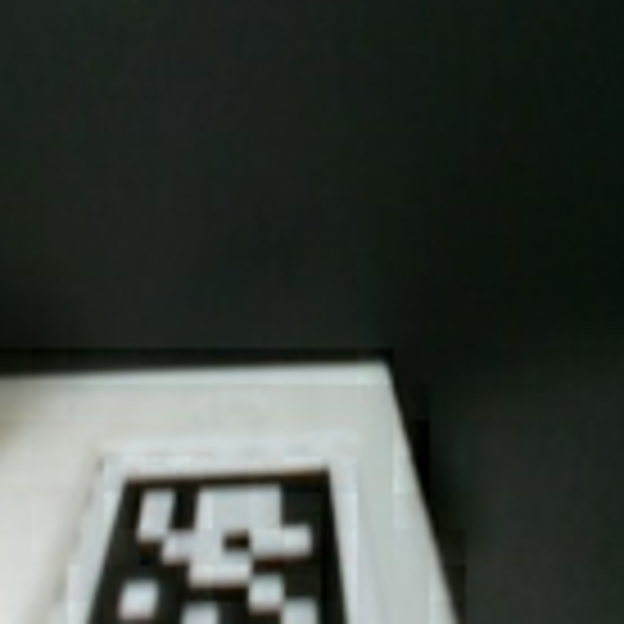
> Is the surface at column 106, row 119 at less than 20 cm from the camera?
Yep.
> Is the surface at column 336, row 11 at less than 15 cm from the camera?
Yep.
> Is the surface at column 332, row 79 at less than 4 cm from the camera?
Nope.
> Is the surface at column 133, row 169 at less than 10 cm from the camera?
Yep.
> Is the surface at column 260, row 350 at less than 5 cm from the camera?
Nope.
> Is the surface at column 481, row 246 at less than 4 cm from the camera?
Nope.
